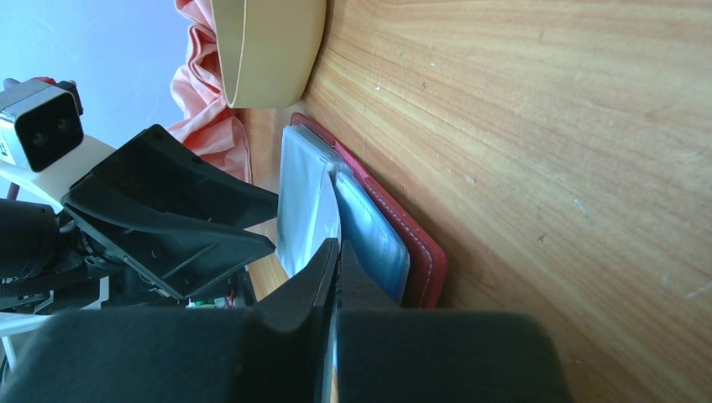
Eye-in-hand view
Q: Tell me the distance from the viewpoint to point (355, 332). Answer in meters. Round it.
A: 0.03 m
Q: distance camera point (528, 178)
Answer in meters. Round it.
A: 0.09 m
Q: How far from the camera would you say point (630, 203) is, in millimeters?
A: 68 mm
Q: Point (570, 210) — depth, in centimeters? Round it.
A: 8 cm
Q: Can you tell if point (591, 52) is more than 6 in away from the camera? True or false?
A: False
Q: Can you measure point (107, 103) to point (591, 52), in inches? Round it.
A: 29 in
